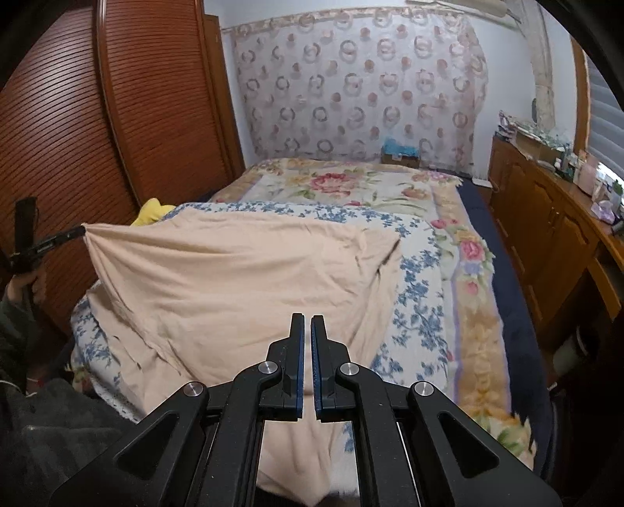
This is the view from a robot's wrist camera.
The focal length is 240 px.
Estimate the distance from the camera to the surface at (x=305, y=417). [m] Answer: 0.194
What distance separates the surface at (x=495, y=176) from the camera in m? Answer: 1.531
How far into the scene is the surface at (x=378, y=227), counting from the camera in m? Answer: 0.438
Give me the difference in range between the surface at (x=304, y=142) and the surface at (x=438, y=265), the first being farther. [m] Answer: 1.817
